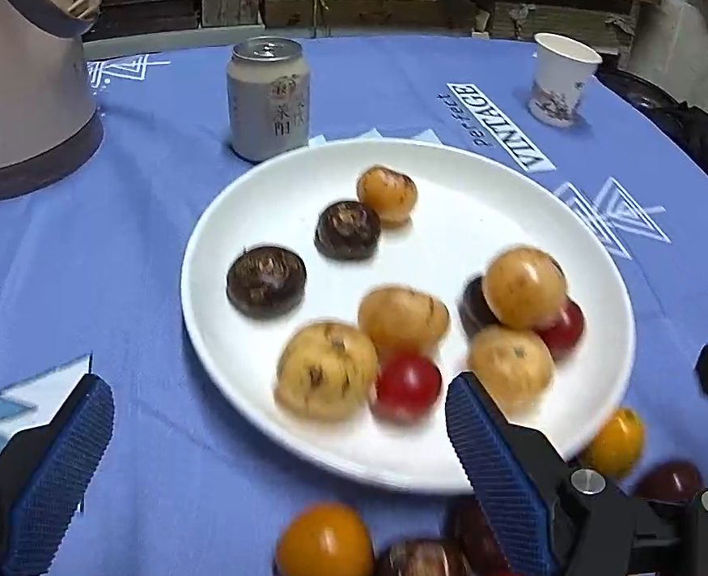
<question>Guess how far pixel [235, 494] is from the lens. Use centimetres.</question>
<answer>20.9</answer>
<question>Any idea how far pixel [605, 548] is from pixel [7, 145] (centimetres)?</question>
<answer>42.6</answer>
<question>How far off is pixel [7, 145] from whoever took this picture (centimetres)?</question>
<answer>31.1</answer>
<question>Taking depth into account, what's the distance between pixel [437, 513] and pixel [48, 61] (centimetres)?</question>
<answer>39.5</answer>
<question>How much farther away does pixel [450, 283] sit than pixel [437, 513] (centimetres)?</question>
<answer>9.5</answer>
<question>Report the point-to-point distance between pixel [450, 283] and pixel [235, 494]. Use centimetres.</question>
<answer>17.8</answer>
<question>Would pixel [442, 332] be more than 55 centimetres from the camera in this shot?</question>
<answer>no</answer>
